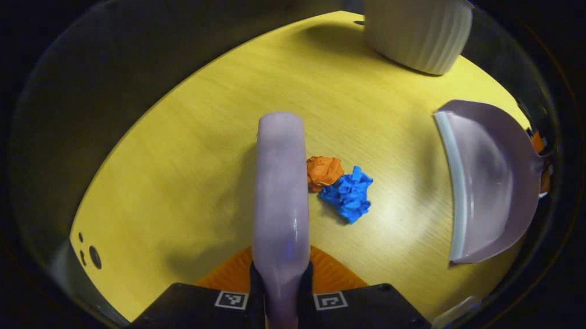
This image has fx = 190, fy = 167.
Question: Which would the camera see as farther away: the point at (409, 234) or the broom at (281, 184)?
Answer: The point at (409, 234) is more distant.

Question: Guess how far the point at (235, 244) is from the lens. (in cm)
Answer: The depth is 15.2 centimeters.

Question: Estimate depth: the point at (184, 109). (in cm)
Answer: 21.4 centimeters or so.

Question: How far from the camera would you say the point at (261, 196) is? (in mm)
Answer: 117 millimeters, roughly.

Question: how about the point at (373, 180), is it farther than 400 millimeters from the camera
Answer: no

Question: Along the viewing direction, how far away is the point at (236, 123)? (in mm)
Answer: That's 199 millimeters.

